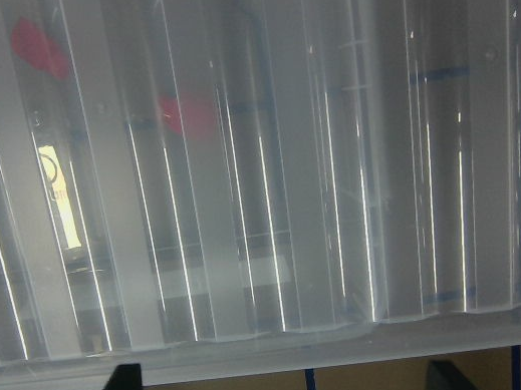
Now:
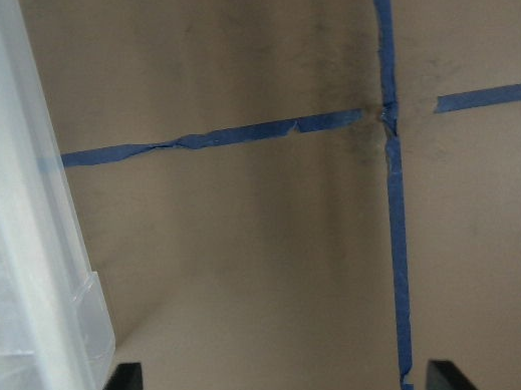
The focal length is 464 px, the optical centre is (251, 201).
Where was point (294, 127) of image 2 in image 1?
[448, 74]
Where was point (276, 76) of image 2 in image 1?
[439, 41]
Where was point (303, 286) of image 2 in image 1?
[448, 183]
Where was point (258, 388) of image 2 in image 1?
[412, 261]
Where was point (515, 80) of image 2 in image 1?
out of view
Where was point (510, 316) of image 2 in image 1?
out of view
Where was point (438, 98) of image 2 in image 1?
out of view
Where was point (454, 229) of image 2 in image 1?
out of view
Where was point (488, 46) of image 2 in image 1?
out of view
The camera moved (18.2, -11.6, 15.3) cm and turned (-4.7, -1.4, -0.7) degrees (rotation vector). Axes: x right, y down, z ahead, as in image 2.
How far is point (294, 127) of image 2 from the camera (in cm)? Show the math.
In image 1: (448, 74)
Lens distortion: small
Without the rotation = (448, 74) rotated by (4.7, 1.4, 0.7) degrees = (469, 33)
Shift in x = 469 - 294 = 175 px
Pixels from centre = 469 - 251 = 218 px
Depth = (focal length * move right - pixels from centre * move ahead) / shift = (464 * 18.2 - 218 * 15.3) / 175 = (8444.8 - 3335.4) / 175 = 5109.4 / 175 = 29.2 cm
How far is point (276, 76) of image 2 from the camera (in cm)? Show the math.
In image 1: (439, 41)
Lens distortion: small
Without the rotation = (439, 41) rotated by (4.7, 1.4, 0.7) degrees = (461, -2)
Shift in x = 461 - 276 = 185 px
Pixels from centre = 461 - 251 = 210 px
Depth = (focal length * move right - pixels from centre * move ahead) / shift = (464 * 18.2 - 210 * 15.3) / 185 = (8444.8 - 3213) / 185 = 5231.8 / 185 = 28.3 cm
